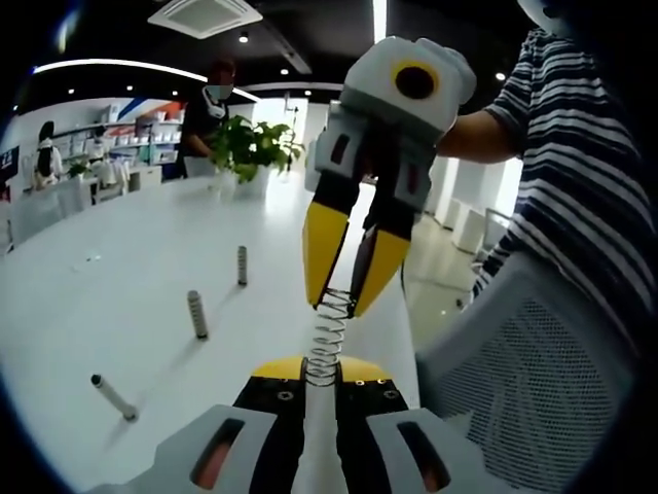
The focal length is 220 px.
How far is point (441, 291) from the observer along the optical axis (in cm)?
207.6

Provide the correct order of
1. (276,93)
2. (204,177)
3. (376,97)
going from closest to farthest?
(376,97) < (204,177) < (276,93)

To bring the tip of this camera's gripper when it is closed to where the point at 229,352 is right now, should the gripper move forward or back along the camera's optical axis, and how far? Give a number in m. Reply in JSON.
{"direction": "forward", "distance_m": 0.073}

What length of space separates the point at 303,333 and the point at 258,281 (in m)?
0.118

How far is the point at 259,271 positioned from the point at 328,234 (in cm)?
25.8

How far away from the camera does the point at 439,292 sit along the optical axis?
205.3cm

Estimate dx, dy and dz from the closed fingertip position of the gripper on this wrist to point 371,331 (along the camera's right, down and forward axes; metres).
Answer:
(0.052, 0.035, 0.135)

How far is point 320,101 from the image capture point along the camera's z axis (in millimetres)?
4248

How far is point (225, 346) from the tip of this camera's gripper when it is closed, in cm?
13.8

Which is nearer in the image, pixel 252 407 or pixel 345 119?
pixel 252 407

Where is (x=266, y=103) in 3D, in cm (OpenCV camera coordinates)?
(-151.7, -389.6, 443.0)

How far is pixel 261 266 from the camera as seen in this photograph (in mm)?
352

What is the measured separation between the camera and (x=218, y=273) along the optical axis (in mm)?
308

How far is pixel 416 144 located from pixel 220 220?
517 mm

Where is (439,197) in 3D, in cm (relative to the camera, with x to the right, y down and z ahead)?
(278.2, -142.9, 467.1)

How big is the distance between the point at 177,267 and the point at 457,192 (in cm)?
514.3

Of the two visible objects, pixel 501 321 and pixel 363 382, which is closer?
pixel 363 382

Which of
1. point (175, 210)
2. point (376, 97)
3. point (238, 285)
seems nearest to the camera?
point (376, 97)

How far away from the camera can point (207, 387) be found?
14.5cm

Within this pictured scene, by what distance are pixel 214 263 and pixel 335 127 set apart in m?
0.299

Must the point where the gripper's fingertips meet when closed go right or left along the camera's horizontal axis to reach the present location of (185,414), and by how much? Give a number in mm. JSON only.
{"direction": "left", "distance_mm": 119}

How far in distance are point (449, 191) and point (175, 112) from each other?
21.697ft

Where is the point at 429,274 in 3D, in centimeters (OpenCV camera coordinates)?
(124.6, 22.7, 240.8)

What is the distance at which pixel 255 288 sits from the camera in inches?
11.53

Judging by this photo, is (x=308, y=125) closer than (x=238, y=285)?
No

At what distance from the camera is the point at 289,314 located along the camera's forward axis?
10.20 inches

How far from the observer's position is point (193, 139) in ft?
3.408
